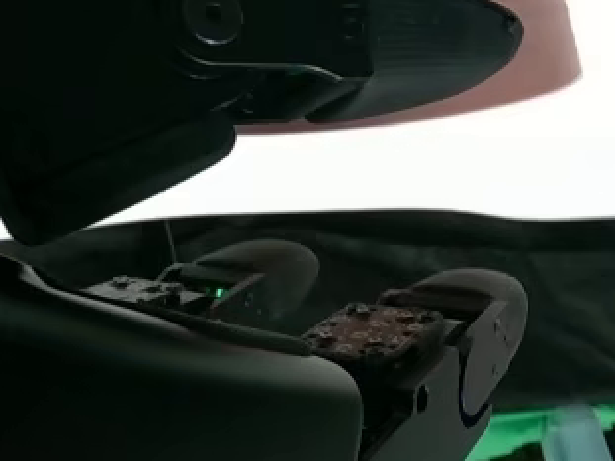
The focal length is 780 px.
- the point at (580, 90) depth (centimetres): 42.0
- distance from camera to the point at (596, 48) (centimetres): 38.2
- sensor-to-point at (511, 252) distance (centimetres): 94.3
- more distant: the point at (384, 244) or the point at (230, 12): point at (384, 244)
- the point at (32, 119) observed depth (centimetres): 8.2
- the point at (479, 167) observed depth (centimetres): 50.0
